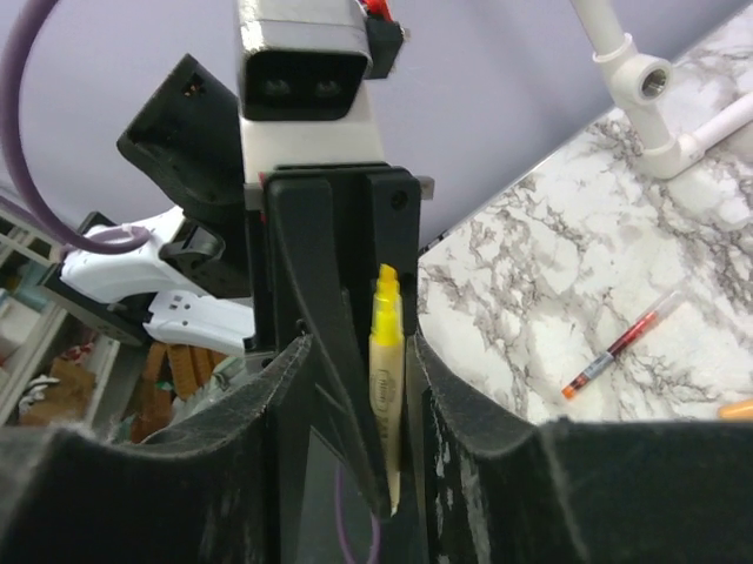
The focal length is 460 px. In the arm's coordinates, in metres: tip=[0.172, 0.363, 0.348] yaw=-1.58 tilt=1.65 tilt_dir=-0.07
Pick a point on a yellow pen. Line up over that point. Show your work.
Yellow pen: at (385, 341)
Spot straight below the gripper: (376, 356)
Offset right in the image ~ 0.007 m
Offset up in the image ~ 0.001 m
Image right, in the arm's axes = (cos(yaw), sin(yaw)) = (cos(-1.58), sin(-1.58)) = (-0.009, -1.000)
Image up, in the arm's axes = (-sin(yaw), cos(yaw)) = (1.000, -0.009)
Move = offset right * image right + offset up * image up = 0.007 * (-0.009, -1.000) + 0.001 * (1.000, -0.009) = (0.001, -0.007) m
New position = tip + move = (0.172, 0.363) + (0.001, -0.007) = (0.173, 0.356) m
Length of the move = sqrt(0.001**2 + (-0.007)**2) = 0.007 m
Already lined up (within 0.02 m)? 0.007 < 0.02, so yes
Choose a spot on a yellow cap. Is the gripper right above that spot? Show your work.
Yellow cap: at (388, 316)
Spot straight below the gripper: (376, 356)
Offset right in the image ~ 0.013 m
Offset up in the image ~ 0.004 m
Image right, in the arm's axes = (cos(yaw), sin(yaw)) = (cos(-1.58), sin(-1.58)) = (-0.009, -1.000)
Image up, in the arm's axes = (-sin(yaw), cos(yaw)) = (1.000, -0.009)
Move = offset right * image right + offset up * image up = 0.013 * (-0.009, -1.000) + 0.004 * (1.000, -0.009) = (0.004, -0.013) m
New position = tip + move = (0.172, 0.363) + (0.004, -0.013) = (0.176, 0.350) m
Length of the move = sqrt(0.004**2 + (-0.013)**2) = 0.014 m
Lined up (within 0.02 m)? 0.014 < 0.02, so yes
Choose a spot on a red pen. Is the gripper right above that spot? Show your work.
Red pen: at (671, 300)
Spot straight below the gripper: (376, 356)
Offset right in the image ~ 0.101 m
Offset up in the image ~ 0.204 m
Image right, in the arm's axes = (cos(yaw), sin(yaw)) = (cos(-1.58), sin(-1.58)) = (-0.009, -1.000)
Image up, in the arm's axes = (-sin(yaw), cos(yaw)) = (1.000, -0.009)
Move = offset right * image right + offset up * image up = 0.101 * (-0.009, -1.000) + 0.204 * (1.000, -0.009) = (0.203, -0.103) m
New position = tip + move = (0.172, 0.363) + (0.203, -0.103) = (0.375, 0.260) m
Length of the move = sqrt(0.203**2 + (-0.103)**2) = 0.228 m
Lined up (within 0.02 m)? 0.228 >= 0.02, so no
